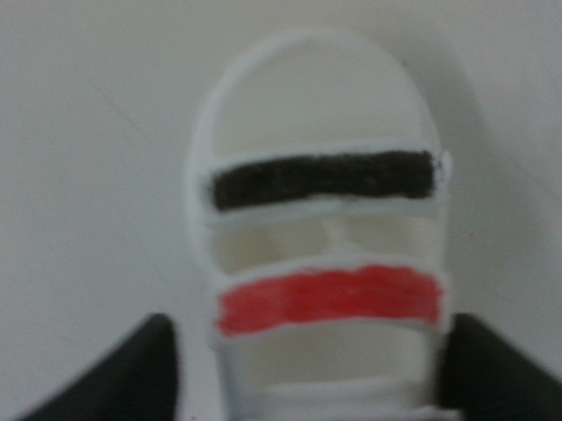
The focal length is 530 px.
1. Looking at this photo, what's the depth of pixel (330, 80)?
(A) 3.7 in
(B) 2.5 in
A
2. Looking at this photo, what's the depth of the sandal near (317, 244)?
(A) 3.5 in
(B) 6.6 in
A
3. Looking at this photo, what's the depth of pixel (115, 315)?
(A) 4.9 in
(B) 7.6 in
A
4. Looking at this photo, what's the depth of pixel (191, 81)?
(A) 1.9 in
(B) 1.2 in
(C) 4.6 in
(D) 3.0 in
C
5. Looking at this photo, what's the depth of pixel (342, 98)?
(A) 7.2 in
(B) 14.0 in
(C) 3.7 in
C
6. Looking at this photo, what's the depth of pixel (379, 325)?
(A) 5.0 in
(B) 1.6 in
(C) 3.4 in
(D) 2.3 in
C
